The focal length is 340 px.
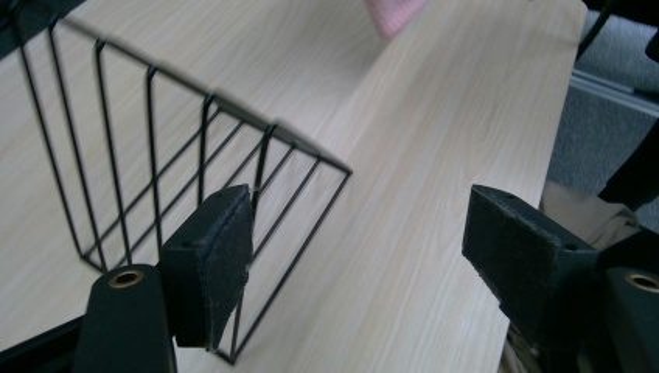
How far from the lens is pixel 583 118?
1.264 metres

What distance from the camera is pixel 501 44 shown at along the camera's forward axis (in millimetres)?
422

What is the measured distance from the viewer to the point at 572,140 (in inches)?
47.89

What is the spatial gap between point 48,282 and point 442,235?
0.339 m

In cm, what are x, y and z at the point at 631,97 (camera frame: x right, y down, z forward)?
(118.8, -35.3, 131.7)

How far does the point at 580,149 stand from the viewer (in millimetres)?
1198

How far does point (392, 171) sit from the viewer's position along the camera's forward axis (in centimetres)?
33.3

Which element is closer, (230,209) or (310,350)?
(230,209)

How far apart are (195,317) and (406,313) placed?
235 mm

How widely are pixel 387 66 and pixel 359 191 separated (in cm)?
17.2

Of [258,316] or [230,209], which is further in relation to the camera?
[258,316]

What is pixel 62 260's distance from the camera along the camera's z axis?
288 millimetres

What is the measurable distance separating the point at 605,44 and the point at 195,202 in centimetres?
185.1

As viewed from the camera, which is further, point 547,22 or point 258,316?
point 547,22

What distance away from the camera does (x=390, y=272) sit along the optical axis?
0.288 meters

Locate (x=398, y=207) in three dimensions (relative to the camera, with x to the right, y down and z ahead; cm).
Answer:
(6.4, 1.9, 31.6)

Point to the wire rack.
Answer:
(177, 173)

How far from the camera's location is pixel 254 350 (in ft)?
0.847
